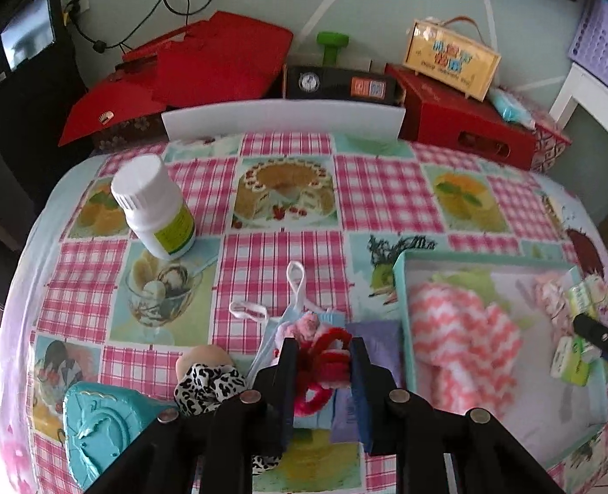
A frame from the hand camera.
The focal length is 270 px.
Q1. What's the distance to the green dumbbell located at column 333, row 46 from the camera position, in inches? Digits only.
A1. 19

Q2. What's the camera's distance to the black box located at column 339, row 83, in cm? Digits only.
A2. 36

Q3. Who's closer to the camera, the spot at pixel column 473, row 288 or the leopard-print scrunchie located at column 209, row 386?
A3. leopard-print scrunchie located at column 209, row 386

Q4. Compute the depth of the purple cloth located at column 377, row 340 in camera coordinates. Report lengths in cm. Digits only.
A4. 20

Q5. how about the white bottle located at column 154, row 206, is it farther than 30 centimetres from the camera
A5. no

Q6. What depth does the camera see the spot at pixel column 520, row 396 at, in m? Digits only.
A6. 0.17

